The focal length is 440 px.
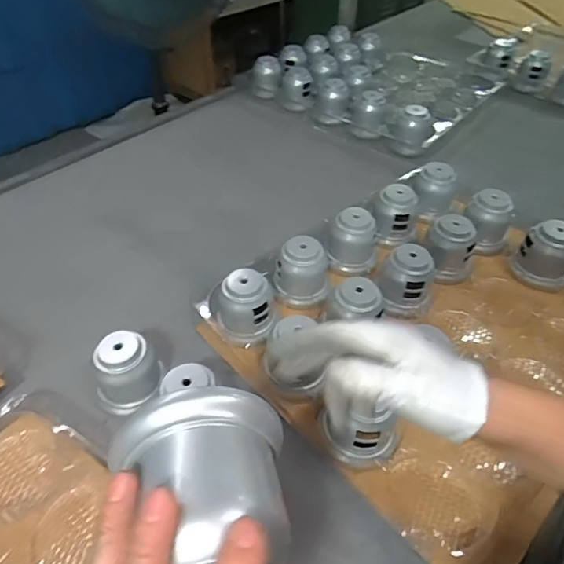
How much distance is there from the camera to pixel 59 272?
78.1 cm

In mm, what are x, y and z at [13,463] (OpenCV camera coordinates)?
(-295, 199, 485)

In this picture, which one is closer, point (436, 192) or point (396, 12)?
point (436, 192)

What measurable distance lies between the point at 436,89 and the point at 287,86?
43.7 centimetres

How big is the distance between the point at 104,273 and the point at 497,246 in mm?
689

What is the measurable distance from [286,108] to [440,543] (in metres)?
1.02

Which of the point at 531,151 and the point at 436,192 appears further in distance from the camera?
the point at 531,151

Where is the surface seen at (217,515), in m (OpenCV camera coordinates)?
(-0.027, 0.100, 0.190)

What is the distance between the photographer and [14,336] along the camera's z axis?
62.2cm

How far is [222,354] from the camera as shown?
0.60 meters

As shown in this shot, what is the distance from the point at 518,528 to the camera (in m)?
0.46

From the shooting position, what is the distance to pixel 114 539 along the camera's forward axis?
0.18 m

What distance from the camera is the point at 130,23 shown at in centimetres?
119.5

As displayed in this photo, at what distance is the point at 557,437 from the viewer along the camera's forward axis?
0.29 m

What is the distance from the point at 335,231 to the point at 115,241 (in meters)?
0.42

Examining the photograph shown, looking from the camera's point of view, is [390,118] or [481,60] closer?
[390,118]

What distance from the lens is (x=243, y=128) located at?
1.16 meters

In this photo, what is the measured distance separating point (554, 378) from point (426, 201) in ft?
1.19

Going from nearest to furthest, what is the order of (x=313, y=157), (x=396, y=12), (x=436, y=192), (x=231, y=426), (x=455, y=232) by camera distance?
1. (x=231, y=426)
2. (x=455, y=232)
3. (x=436, y=192)
4. (x=313, y=157)
5. (x=396, y=12)

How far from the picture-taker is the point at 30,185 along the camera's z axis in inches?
32.83

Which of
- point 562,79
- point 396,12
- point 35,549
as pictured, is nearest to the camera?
point 35,549

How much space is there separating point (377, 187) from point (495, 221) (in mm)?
376

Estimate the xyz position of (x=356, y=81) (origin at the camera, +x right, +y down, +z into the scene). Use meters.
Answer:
(0.193, -0.522, 1.147)
